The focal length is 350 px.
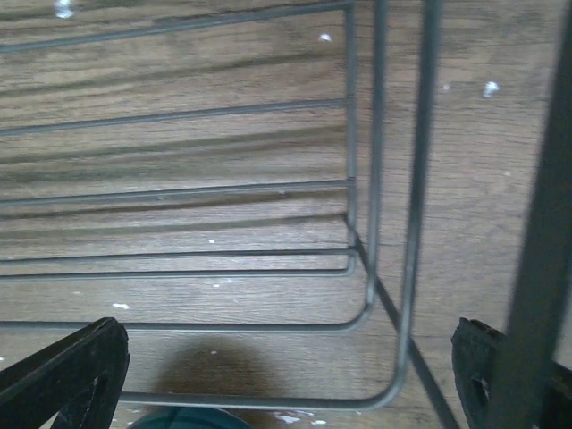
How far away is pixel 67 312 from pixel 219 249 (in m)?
0.109

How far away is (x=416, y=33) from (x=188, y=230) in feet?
0.443

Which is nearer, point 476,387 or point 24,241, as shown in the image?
point 476,387

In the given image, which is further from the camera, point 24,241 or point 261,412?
point 261,412

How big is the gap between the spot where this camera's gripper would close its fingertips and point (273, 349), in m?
0.120

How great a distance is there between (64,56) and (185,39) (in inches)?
2.16

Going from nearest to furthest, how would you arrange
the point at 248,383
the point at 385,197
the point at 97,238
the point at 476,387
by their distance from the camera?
the point at 476,387 < the point at 385,197 < the point at 97,238 < the point at 248,383

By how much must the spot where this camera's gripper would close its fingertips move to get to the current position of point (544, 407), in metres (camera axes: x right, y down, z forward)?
(0.045, 0.000, -0.033)

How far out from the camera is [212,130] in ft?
0.514

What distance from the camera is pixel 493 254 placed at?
0.554 feet

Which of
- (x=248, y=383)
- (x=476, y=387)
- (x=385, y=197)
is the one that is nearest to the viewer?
(x=476, y=387)

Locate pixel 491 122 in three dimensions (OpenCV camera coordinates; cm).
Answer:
(8.7, -3.8, 14.5)

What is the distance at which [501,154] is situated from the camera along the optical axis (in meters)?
0.150

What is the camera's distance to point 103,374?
8.4 cm

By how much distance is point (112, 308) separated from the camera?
0.670 feet

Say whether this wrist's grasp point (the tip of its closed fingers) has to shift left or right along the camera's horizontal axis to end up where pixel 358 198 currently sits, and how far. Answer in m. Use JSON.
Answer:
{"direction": "right", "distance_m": 0.033}

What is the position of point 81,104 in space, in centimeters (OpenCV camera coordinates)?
(-9.2, -5.0, 15.7)

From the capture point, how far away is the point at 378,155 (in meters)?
0.155

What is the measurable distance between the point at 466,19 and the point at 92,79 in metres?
0.156

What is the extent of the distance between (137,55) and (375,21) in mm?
99

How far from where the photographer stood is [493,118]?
0.473 ft

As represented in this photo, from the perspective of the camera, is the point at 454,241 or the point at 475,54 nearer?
the point at 475,54

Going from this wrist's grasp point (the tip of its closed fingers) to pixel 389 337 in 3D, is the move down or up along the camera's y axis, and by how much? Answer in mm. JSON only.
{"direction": "down", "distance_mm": 35}

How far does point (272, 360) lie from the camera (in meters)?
0.210

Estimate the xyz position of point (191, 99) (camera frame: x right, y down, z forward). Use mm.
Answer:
(-41, -50, 152)

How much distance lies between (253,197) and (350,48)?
0.254 ft

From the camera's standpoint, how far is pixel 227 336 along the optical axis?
0.205m
